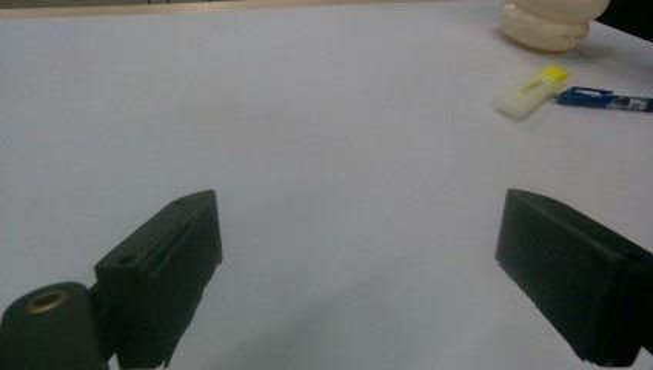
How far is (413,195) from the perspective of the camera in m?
0.204

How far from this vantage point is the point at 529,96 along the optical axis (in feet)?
0.938

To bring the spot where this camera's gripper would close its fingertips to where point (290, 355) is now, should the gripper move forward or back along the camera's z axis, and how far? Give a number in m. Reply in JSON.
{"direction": "forward", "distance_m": 0.019}

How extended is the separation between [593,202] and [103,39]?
1.342ft

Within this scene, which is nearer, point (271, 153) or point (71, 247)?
point (71, 247)

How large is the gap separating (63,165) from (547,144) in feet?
1.089

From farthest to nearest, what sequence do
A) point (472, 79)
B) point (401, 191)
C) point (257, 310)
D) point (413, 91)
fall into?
point (472, 79), point (413, 91), point (401, 191), point (257, 310)

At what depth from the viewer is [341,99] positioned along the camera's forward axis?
0.272 metres

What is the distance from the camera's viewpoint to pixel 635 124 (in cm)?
30.0

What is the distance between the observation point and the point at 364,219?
0.186 m

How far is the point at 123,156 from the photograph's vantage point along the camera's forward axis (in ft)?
0.655

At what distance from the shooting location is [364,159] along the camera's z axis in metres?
0.222

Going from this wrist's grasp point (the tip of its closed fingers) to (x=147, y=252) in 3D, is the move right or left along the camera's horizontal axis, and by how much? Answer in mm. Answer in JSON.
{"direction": "left", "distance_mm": 44}

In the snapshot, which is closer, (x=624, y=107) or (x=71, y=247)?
(x=71, y=247)

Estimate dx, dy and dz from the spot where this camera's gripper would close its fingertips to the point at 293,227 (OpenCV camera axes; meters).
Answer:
(-0.027, 0.015, 0.064)

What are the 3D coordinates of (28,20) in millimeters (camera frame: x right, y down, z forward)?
(-273, -150, 305)

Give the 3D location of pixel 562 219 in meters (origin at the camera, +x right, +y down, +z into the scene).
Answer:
(0.052, 0.008, 0.073)

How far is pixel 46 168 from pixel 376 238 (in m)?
0.188

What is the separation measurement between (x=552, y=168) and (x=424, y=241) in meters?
0.131

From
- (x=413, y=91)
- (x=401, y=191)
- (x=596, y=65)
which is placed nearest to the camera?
(x=401, y=191)

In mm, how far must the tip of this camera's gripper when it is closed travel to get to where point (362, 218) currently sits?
75

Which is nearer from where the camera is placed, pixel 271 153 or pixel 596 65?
pixel 271 153

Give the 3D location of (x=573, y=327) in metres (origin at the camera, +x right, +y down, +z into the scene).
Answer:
(0.051, 0.030, 0.069)

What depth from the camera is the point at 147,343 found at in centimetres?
6.3

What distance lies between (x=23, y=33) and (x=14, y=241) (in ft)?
0.781

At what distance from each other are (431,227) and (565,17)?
0.329 m

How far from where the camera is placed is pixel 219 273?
0.154 meters
